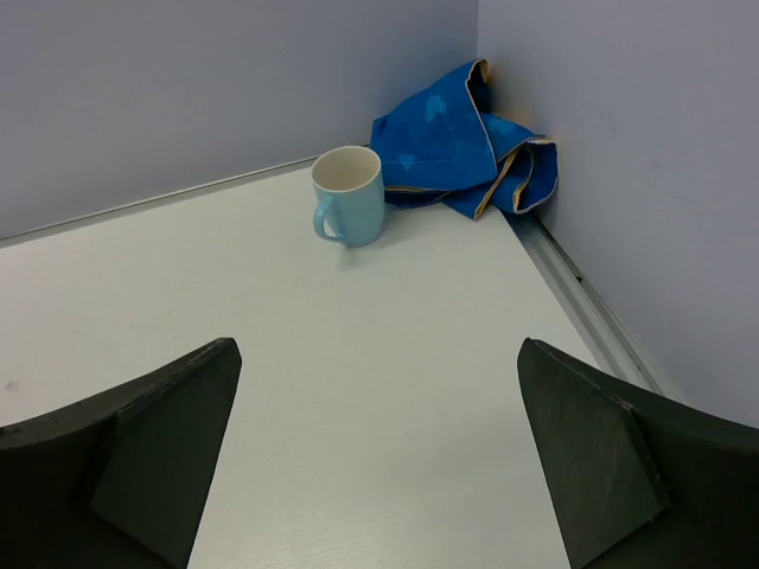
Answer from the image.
Query: how far in front of the tool tip is the light blue cup, along the approach
(in mm) Reply in plain English.
Result: Close to 370 mm.
Query: Work out how far left or right the light blue cup is from the claw. (in mm) Reply in plain English.
Result: 36 mm to the left, roughly.
